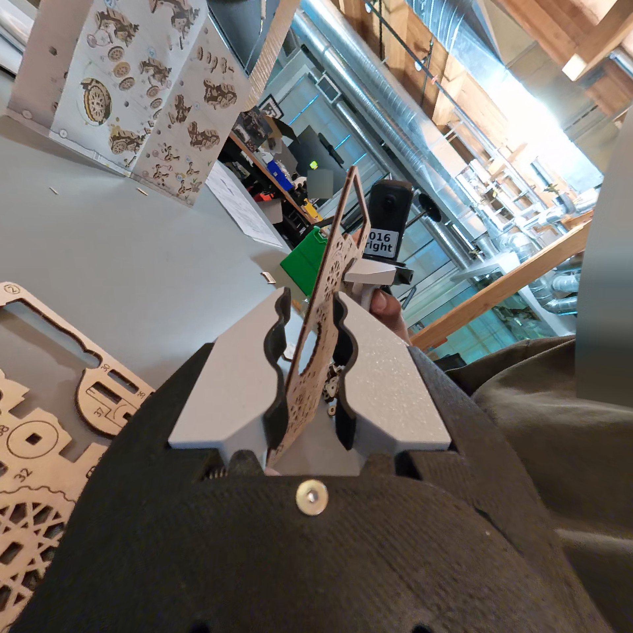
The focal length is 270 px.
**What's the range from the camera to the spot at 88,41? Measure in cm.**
~17.7 centimetres

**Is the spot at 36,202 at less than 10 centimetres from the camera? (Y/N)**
N

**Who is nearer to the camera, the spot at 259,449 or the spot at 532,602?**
The spot at 532,602

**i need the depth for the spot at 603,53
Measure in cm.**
~199.3 centimetres

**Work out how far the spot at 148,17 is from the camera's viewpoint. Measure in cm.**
~19.8 centimetres

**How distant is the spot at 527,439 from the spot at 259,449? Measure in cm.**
~27.3 centimetres

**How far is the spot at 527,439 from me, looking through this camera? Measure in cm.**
~23.7 centimetres

